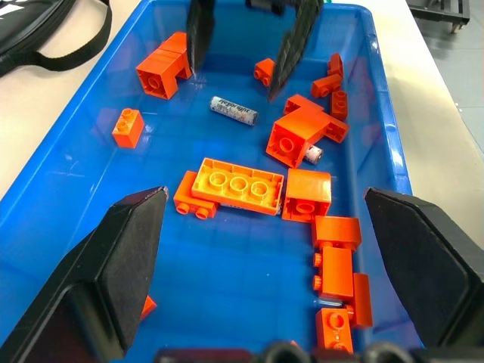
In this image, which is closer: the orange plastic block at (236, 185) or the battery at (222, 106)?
The orange plastic block
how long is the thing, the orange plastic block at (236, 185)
Approx. 5.9cm
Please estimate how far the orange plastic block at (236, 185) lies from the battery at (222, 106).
Approx. 9.3cm
